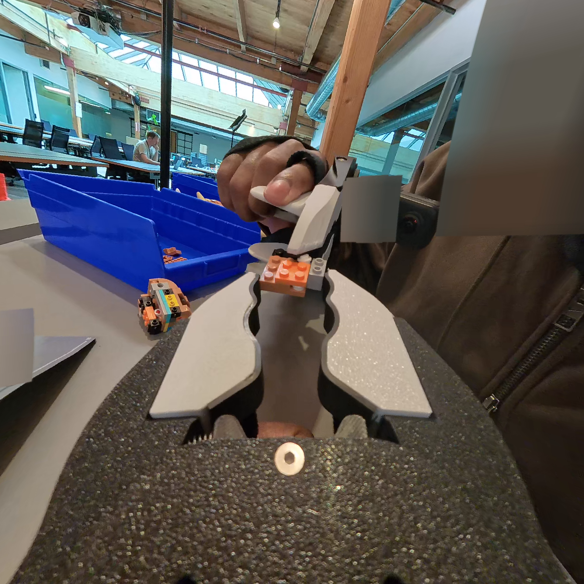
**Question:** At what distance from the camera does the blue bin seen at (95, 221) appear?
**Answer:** 31 centimetres, roughly.

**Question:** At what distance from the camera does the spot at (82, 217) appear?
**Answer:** 32 centimetres, roughly.

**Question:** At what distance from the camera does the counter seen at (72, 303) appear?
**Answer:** 27 centimetres, roughly.

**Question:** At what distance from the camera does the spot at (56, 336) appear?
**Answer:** 22 centimetres, roughly.

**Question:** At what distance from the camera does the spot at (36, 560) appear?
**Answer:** 4 centimetres, roughly.

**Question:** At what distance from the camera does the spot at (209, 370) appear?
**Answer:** 7 centimetres, roughly.

